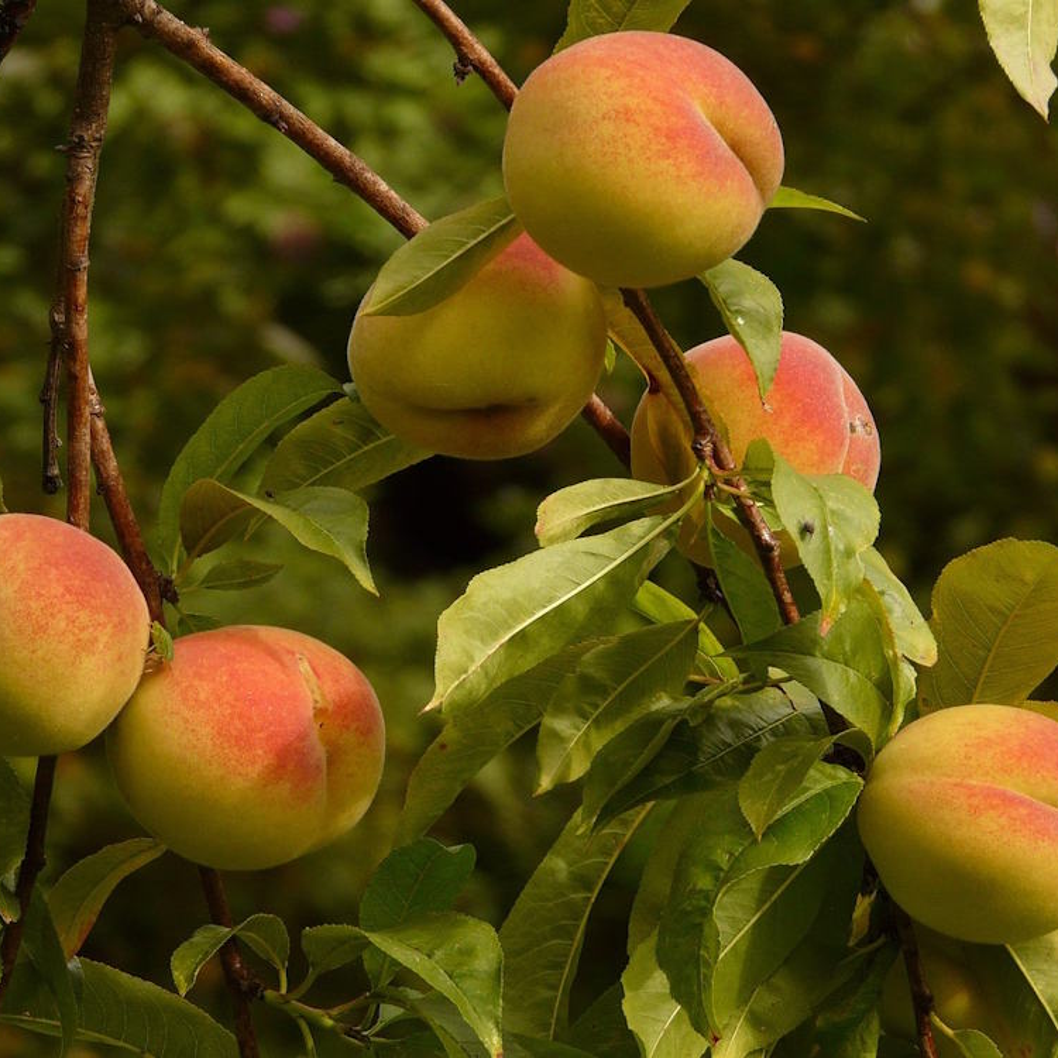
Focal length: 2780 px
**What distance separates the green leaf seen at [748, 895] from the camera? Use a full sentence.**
The depth at the green leaf seen at [748, 895] is 69.7 centimetres.

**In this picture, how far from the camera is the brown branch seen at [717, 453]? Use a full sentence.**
The brown branch seen at [717, 453] lies at roughly 72.0 centimetres from the camera.

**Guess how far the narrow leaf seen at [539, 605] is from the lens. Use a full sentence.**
The estimated depth of the narrow leaf seen at [539, 605] from the camera is 69.0 centimetres.

